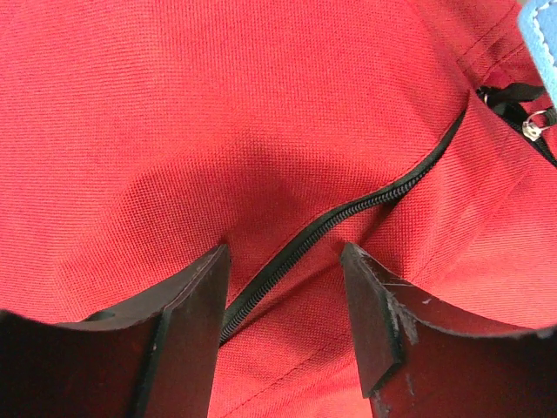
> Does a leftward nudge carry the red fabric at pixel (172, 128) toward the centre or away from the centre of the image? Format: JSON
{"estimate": "away from the centre"}
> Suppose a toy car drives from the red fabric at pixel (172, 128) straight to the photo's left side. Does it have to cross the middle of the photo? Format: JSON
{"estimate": "no"}
